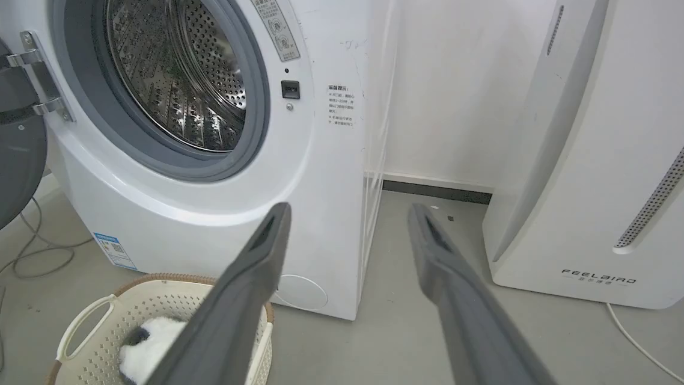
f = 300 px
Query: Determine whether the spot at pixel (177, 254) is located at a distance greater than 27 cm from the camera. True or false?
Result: True
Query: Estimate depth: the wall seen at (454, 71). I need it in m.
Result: Around 0.766 m.
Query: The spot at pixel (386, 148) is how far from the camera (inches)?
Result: The camera is 37.2 in from the spot at pixel (386, 148).
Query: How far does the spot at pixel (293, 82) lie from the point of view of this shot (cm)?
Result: Its depth is about 36.1 cm.
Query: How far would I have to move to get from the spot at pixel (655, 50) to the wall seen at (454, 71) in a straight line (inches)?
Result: About 17.5 in apart.
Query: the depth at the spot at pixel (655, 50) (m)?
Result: Roughly 0.358 m from the viewpoint.
